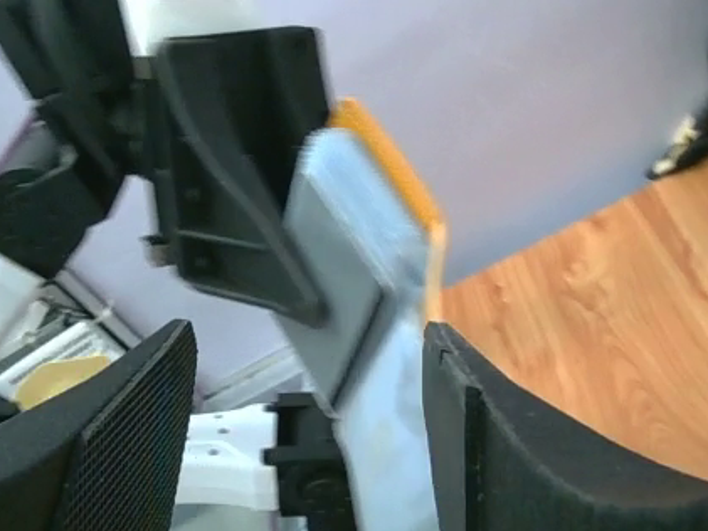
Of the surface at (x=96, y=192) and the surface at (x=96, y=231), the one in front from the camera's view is the surface at (x=96, y=192).
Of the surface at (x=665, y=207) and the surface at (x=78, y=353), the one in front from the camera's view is the surface at (x=665, y=207).
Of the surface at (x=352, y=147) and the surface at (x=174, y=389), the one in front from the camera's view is the surface at (x=174, y=389).
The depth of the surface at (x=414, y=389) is 22.7 cm.
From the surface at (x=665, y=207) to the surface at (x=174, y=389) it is 65.6 cm.
